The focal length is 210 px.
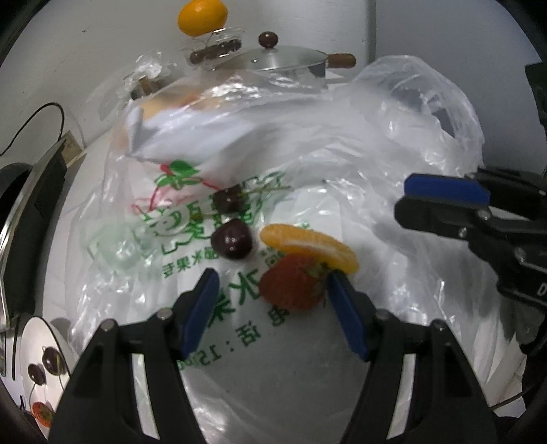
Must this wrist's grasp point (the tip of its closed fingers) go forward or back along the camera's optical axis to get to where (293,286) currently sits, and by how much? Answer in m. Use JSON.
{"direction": "back", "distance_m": 0.030}

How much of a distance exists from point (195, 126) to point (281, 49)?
0.241 metres

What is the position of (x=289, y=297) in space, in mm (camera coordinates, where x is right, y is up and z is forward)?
(9, -39, 101)

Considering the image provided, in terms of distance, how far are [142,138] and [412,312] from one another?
0.650ft

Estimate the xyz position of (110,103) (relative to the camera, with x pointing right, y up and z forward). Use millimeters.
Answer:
(-398, 290, 338)

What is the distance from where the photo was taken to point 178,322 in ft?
0.232

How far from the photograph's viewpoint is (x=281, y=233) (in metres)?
0.122

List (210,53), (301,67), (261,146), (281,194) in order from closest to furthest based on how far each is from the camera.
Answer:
(261,146) → (281,194) → (301,67) → (210,53)

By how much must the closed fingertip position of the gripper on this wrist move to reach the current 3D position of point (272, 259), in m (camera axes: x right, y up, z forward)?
(0.001, 0.009, 0.009)

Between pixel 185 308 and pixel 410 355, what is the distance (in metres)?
0.131

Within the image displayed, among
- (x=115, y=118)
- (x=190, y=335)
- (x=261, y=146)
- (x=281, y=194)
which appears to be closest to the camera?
(x=190, y=335)

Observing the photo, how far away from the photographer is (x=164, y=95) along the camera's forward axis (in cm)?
8.9

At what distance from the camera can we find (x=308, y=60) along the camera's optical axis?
22.9cm

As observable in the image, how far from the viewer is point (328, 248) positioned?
111 millimetres

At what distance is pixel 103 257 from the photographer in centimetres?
10.6

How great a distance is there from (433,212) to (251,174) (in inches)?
4.95

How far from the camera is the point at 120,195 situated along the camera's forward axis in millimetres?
107

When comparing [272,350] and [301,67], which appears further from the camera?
[301,67]

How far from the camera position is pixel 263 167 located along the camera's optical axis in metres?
0.156

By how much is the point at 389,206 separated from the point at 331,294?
0.088m

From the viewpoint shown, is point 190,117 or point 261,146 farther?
point 261,146

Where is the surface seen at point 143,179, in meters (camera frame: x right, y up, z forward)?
(-0.081, 0.026, 0.112)

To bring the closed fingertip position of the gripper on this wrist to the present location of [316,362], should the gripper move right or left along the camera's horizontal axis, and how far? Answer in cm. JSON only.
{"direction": "right", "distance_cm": 2.5}

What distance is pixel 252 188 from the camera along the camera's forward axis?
0.540ft

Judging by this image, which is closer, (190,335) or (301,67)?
(190,335)

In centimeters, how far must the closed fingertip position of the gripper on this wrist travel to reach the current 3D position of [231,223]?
4.2

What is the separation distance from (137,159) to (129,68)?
0.457m
